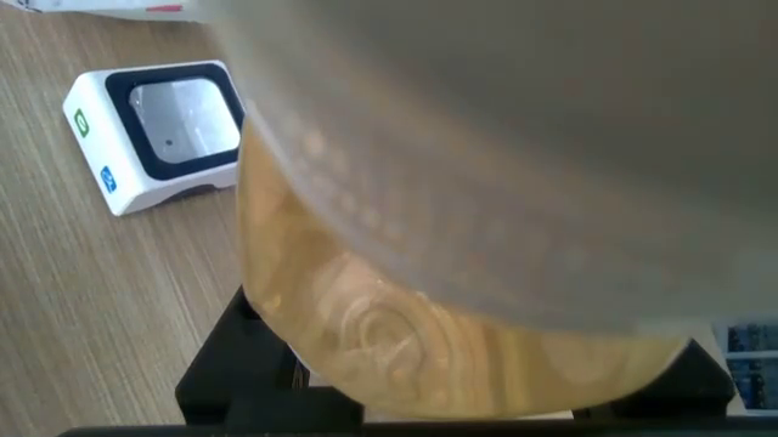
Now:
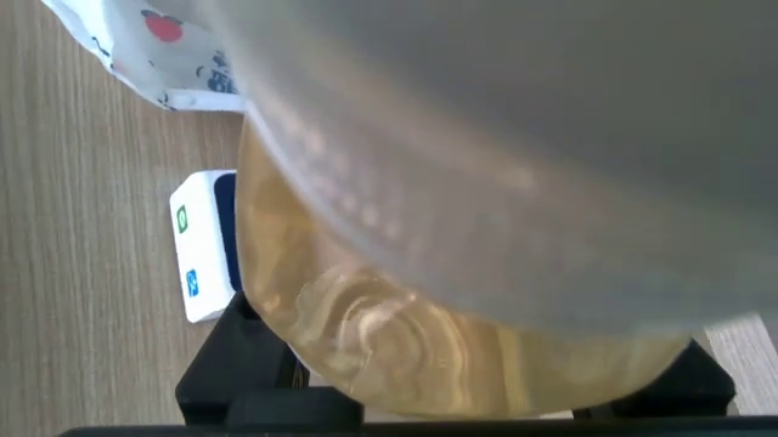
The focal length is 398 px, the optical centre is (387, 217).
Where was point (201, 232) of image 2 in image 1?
[103, 131]
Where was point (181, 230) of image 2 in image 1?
[83, 133]
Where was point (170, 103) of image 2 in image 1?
[33, 5]
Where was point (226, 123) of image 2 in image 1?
[101, 24]
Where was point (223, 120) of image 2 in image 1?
[96, 22]
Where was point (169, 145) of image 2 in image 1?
[45, 53]
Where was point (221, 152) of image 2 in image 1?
[105, 55]
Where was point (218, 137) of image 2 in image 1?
[96, 41]
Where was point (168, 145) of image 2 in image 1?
[43, 53]
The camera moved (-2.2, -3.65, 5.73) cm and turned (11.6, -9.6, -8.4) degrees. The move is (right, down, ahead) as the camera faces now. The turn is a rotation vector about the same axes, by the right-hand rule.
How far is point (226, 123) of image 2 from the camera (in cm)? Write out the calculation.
Match in image 1: (101, 24)
Lens distortion: small
With the camera's turn undone = (101, 24) rotated by (-11.6, 9.6, 8.4) degrees = (228, 100)
Disparity in y = 100 − 123 = -23 px
Pixels from centre = 100 − 217 = -117 px
Depth = (focal length × move down − pixels from centre × move ahead) ÷ disparity = (398 × (-3.65) − (-117) × 5.73) ÷ (-23) = (-1452.7 − (-670.41)) ÷ (-23) = -782.29 ÷ (-23) = 34.0 cm
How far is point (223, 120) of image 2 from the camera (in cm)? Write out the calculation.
Match in image 1: (96, 22)
Lens distortion: small
With the camera's turn undone = (96, 22) rotated by (-11.6, 9.6, 8.4) degrees = (225, 98)
Disparity in y = 98 − 120 = -22 px
Pixels from centre = 98 − 217 = -119 px
Depth = (focal length × move down − pixels from centre × move ahead) ÷ disparity = (398 × (-3.65) − (-119) × 5.73) ÷ (-22) = (-1452.7 − (-681.87)) ÷ (-22) = -770.83 ÷ (-22) = 35.0 cm
